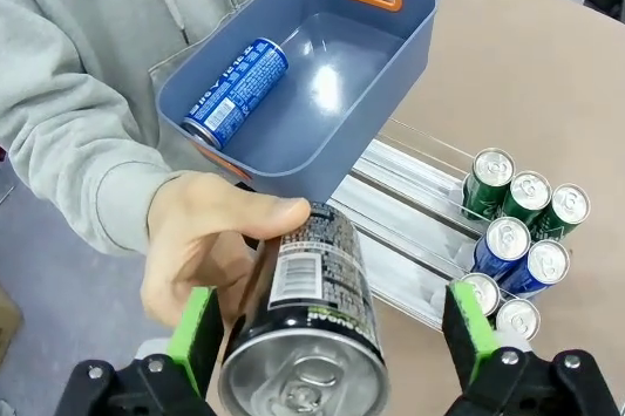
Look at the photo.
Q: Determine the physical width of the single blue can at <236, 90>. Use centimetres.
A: 5.2
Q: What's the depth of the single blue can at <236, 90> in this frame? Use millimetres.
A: 439
